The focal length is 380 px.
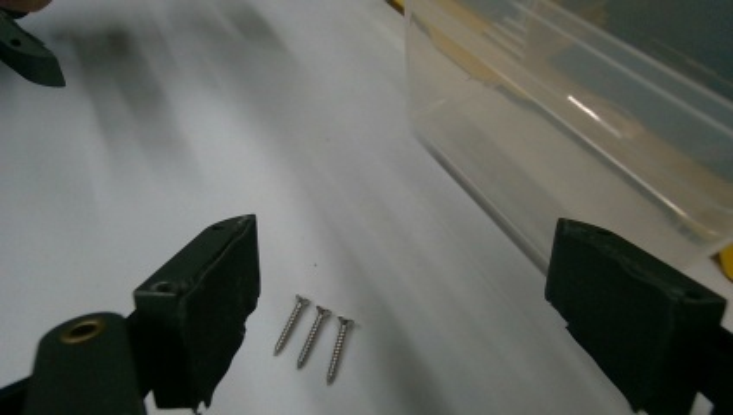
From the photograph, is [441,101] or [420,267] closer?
[420,267]

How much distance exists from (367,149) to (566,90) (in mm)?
101

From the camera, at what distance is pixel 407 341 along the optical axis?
147 mm

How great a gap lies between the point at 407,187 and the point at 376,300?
0.059 metres

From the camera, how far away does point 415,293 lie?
0.516 ft

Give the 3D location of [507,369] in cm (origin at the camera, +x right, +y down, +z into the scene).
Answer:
(5.3, 6.0, 13.9)

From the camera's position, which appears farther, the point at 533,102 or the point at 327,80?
the point at 327,80

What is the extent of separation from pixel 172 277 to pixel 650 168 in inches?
7.54

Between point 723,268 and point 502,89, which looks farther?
point 502,89

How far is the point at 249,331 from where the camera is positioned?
0.153 metres

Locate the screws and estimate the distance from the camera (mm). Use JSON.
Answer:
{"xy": [313, 336], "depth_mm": 149}

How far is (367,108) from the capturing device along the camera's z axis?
0.218 meters

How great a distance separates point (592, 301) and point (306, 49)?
0.756 ft

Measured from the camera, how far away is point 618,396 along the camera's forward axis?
132 millimetres

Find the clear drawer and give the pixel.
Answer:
(562,130)

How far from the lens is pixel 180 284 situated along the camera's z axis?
0.063 meters

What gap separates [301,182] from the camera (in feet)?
0.629

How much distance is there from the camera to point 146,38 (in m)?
0.270

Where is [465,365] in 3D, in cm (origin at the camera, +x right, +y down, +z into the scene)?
(3.8, 6.0, 14.1)
